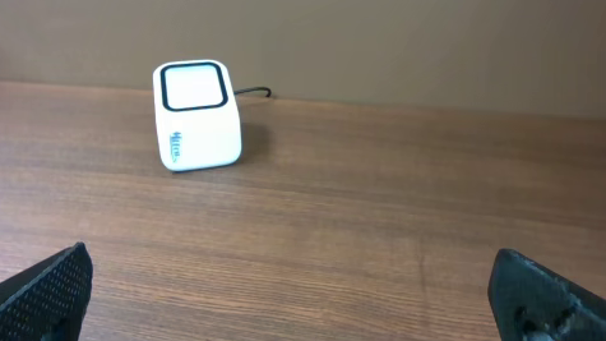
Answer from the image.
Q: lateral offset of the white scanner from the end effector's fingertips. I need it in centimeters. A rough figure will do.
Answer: 11 centimetres to the left.
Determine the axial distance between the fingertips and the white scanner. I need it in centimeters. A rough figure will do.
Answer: ~35 centimetres.
